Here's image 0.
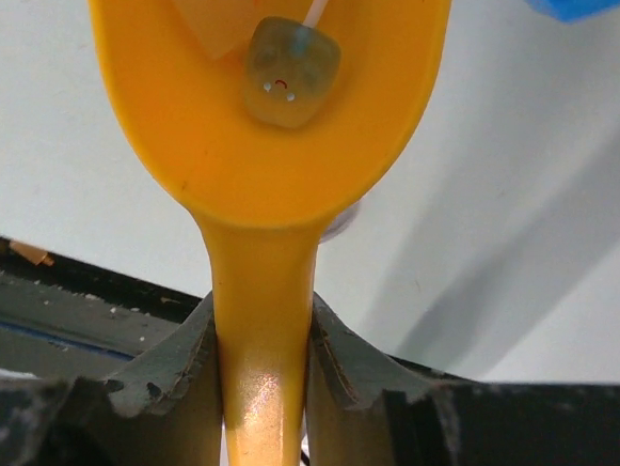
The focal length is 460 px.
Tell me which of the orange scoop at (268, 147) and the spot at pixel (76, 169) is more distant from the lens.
spot at pixel (76, 169)
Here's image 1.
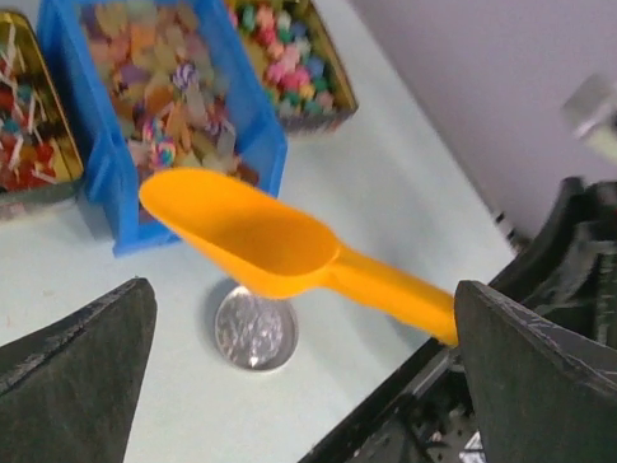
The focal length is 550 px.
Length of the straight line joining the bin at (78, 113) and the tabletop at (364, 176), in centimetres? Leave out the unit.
34.2
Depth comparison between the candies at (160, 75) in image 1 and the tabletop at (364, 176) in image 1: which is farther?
tabletop
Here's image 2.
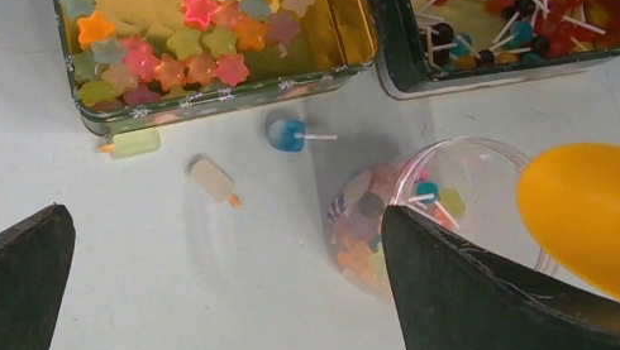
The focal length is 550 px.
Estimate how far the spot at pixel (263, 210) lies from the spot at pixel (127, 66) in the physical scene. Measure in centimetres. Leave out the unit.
11.9
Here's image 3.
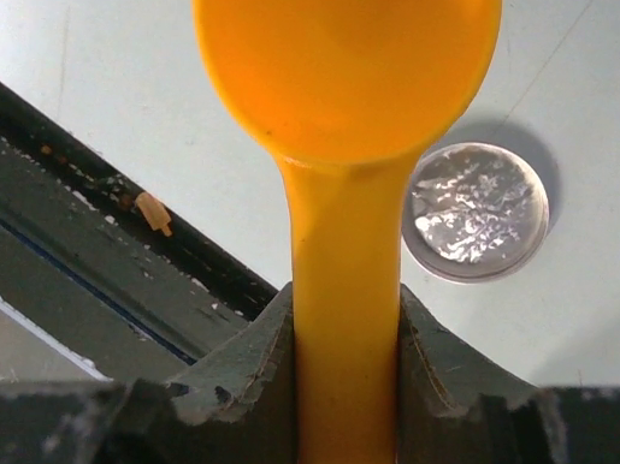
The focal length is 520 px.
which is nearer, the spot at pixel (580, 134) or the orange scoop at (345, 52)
orange scoop at (345, 52)
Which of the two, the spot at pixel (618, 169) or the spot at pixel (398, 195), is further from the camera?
spot at pixel (618, 169)
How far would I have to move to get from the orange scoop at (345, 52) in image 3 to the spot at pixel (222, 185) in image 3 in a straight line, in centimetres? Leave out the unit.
26.1
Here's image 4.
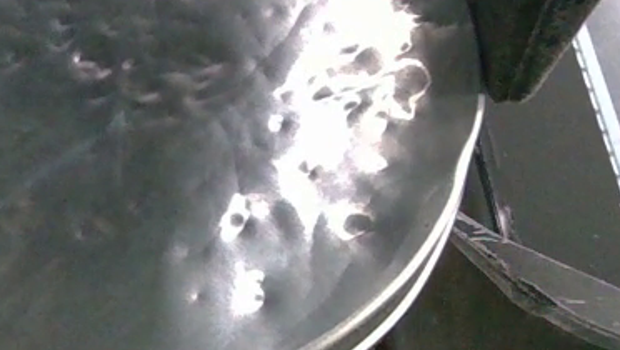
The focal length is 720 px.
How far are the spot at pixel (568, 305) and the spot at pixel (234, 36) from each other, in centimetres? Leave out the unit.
4.9
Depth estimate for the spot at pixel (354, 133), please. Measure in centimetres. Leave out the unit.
8.3
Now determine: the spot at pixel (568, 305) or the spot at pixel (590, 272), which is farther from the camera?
spot at pixel (590, 272)
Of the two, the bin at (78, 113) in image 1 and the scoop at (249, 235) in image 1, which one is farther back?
bin
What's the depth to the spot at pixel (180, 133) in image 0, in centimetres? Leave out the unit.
9.2
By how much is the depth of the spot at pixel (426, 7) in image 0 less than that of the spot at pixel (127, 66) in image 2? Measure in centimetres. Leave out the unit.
21.9
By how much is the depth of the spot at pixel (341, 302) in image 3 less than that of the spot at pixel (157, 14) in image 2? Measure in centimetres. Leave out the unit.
21.6
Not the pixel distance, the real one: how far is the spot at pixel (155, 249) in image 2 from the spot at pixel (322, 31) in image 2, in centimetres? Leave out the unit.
17.1
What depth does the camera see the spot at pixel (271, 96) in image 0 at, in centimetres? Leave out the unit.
9.1
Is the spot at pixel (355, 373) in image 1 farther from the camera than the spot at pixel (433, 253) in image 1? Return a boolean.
false
